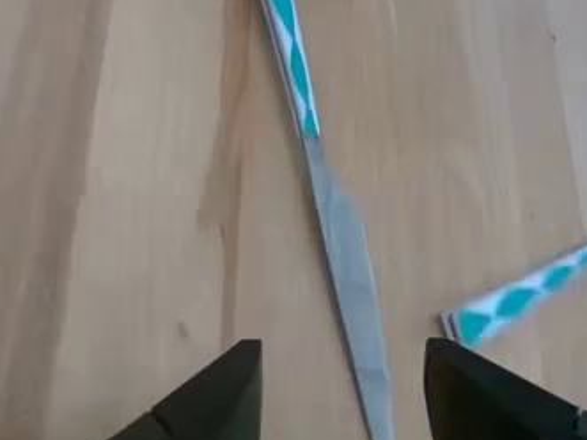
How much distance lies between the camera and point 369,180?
0.214 metres

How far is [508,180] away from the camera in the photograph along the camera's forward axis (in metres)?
0.262

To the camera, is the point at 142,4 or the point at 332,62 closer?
the point at 142,4

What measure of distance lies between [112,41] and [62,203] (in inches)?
2.18

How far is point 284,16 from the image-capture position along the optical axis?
201 mm

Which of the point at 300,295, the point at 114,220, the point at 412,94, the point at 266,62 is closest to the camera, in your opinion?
the point at 114,220

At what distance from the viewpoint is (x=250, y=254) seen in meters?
0.175

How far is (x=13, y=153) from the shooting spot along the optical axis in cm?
14.7

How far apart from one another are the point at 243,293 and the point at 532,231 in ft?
0.499

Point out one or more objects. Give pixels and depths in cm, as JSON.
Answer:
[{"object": "blue-handled knife", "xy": [332, 240], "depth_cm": 19.1}]

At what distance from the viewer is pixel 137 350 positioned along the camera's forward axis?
147 millimetres

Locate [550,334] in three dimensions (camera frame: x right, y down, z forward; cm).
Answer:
(10.9, 4.8, 24.1)

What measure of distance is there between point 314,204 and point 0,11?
0.107 m

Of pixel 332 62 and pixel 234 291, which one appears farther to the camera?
pixel 332 62

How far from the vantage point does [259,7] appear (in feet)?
0.698

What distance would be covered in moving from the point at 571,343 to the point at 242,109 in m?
0.173

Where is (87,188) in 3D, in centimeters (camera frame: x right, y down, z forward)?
(-5.5, -0.8, 15.4)

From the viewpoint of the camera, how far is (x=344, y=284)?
0.188m
